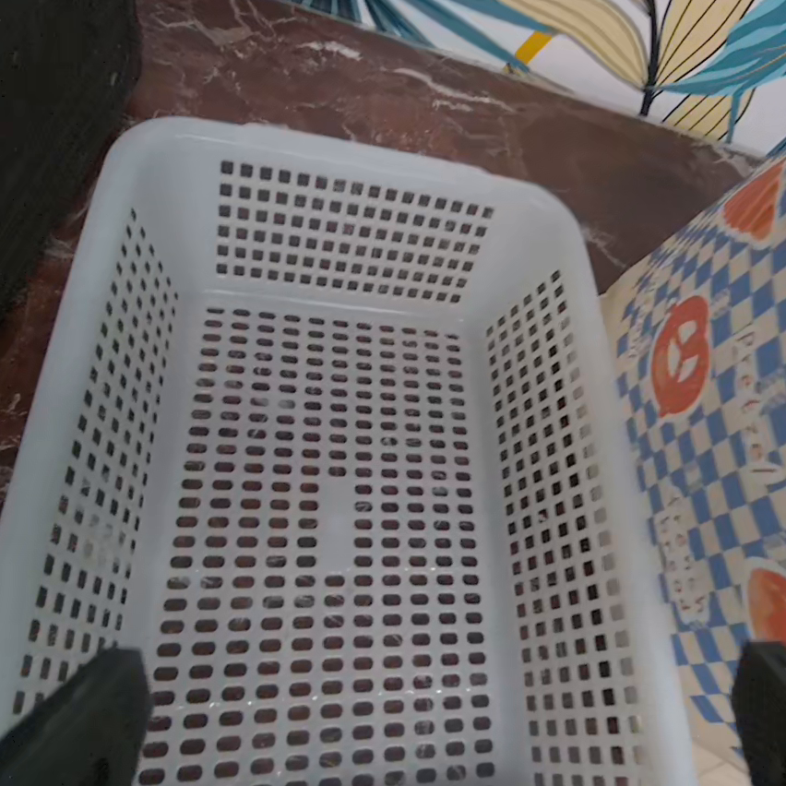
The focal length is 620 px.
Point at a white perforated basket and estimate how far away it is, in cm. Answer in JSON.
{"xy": [321, 499], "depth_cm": 35.3}
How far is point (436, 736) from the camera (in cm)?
31.9
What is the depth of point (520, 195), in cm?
37.8
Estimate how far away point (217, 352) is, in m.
0.379
